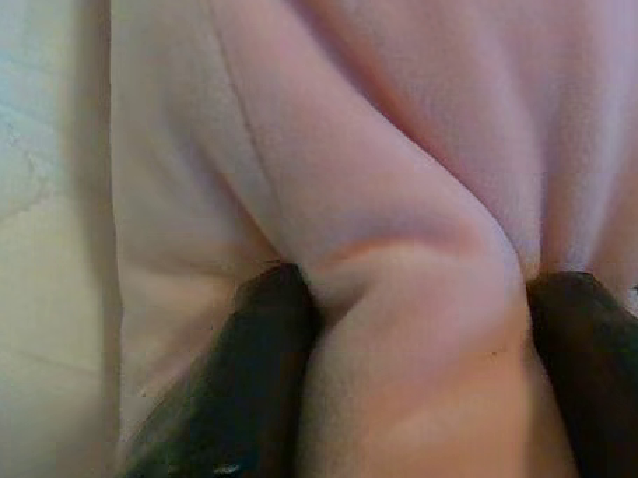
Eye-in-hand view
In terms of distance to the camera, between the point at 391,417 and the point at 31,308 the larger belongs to the point at 31,308.
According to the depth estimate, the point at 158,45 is 3.6 inches from the camera.
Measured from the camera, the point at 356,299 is 3.3 inches away.
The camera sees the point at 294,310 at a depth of 3.3 inches.
